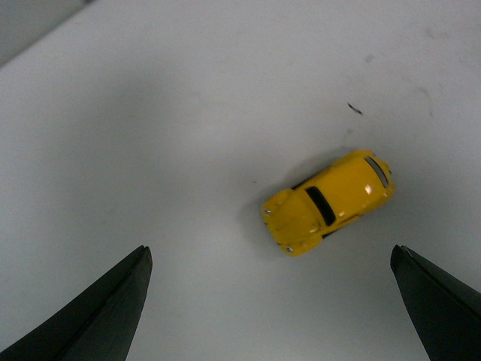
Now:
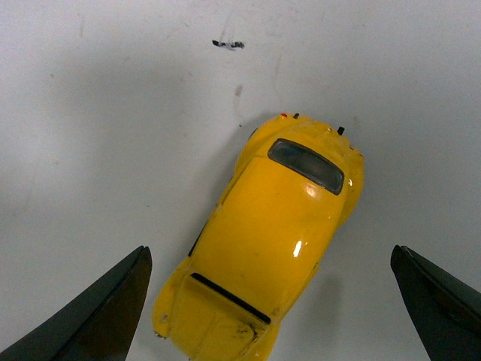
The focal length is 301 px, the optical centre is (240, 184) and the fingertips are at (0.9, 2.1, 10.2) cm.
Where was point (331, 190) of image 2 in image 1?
[383, 185]
